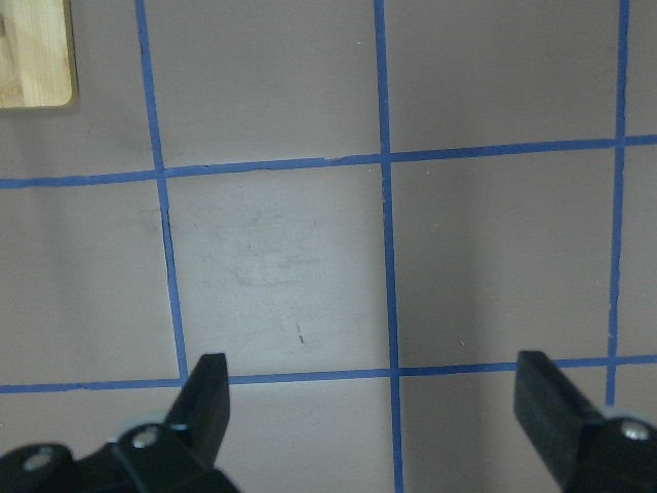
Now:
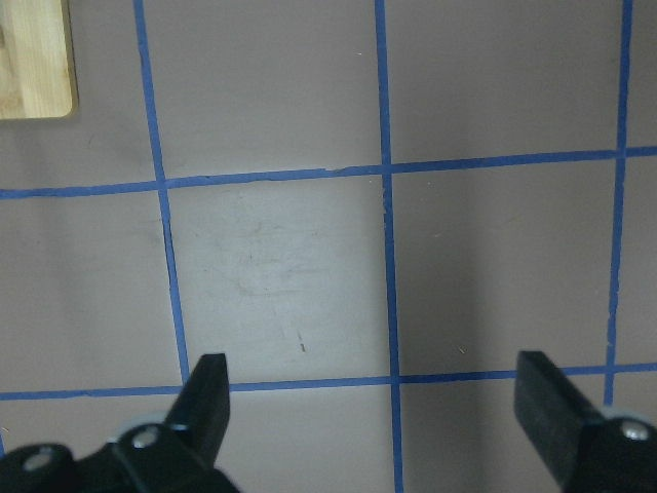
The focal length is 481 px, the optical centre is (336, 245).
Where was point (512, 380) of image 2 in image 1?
[512, 374]
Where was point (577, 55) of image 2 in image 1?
[575, 45]
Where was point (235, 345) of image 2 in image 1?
[234, 337]
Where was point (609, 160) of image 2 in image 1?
[608, 149]
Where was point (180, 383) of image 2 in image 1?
[177, 376]
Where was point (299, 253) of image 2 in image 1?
[297, 243]
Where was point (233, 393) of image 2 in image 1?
[232, 388]
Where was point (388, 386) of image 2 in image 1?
[387, 379]
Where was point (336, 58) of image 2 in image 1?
[335, 47]
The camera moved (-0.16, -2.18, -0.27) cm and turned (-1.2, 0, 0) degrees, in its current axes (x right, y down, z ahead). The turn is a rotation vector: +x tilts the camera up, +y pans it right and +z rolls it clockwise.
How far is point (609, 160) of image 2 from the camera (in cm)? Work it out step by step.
Match in image 1: (608, 149)
Lens distortion: small
Without the rotation = (608, 149) rotated by (1.2, 0, 0) degrees = (609, 138)
Disparity in y = 138 - 160 = -22 px
Pixels from centre = 138 - 245 = -107 px
Depth = (focal length · move down - pixels from centre · move ahead) / disparity = (481 · (-2.18) - (-107) · (-0.27)) / (-22) = (-1048.58 - 28.89) / (-22) = -1077.47 / (-22) = 49.0 cm
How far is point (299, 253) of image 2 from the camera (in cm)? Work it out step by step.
Match in image 1: (297, 243)
Lens distortion: small
Without the rotation = (297, 243) rotated by (1.2, 0, 0) degrees = (297, 233)
Disparity in y = 233 - 253 = -20 px
Pixels from centre = 233 - 245 = -12 px
Depth = (focal length · move down - pixels from centre · move ahead) / disparity = (481 · (-2.18) - (-12) · (-0.27)) / (-20) = (-1048.58 - 3.24) / (-20) = -1051.82 / (-20) = 52.6 cm
